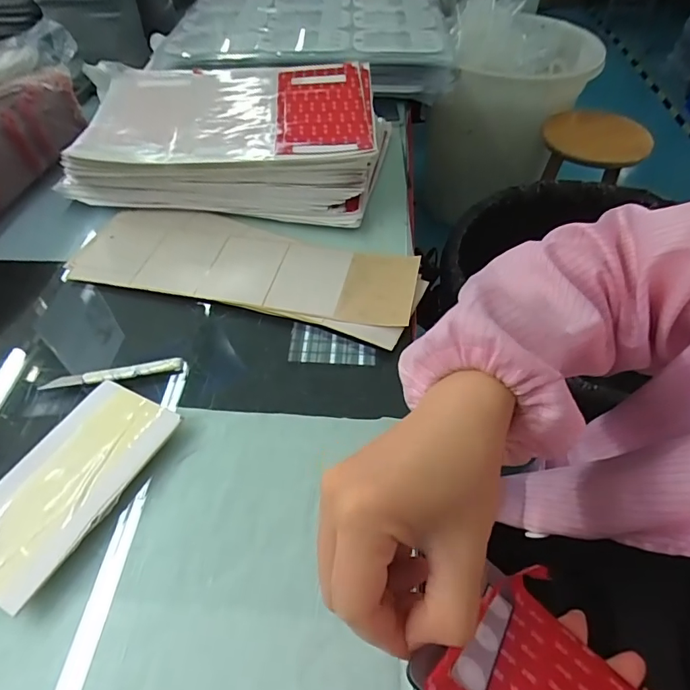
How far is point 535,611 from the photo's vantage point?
0.258m

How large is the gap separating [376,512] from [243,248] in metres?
0.378

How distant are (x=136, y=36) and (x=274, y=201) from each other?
0.512 meters

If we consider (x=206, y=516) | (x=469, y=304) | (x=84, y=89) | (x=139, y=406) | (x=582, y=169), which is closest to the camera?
(x=469, y=304)

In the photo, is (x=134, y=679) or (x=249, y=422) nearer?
(x=134, y=679)

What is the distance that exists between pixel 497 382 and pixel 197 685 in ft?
0.766

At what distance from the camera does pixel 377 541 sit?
186mm

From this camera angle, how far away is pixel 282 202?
1.656ft

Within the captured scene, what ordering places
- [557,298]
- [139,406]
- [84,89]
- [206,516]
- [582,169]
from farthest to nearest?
[582,169]
[84,89]
[139,406]
[206,516]
[557,298]

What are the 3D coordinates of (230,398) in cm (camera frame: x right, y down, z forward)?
(-9.2, 4.3, 38.6)

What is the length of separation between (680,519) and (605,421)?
0.483ft

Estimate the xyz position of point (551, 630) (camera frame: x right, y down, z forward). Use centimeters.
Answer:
(10.9, 15.1, 25.3)

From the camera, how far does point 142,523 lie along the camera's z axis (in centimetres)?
32.5

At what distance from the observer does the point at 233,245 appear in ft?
1.651

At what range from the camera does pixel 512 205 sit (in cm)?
90.8

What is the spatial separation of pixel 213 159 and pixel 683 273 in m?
0.408

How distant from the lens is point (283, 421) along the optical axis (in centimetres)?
37.2

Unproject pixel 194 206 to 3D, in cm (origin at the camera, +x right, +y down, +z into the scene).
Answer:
(-16.5, -15.2, 52.3)

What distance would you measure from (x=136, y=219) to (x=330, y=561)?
0.456 meters

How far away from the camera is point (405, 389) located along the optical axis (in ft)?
0.929

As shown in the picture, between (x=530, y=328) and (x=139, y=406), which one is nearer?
(x=530, y=328)

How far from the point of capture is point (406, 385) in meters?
0.282

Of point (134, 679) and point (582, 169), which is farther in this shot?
point (582, 169)
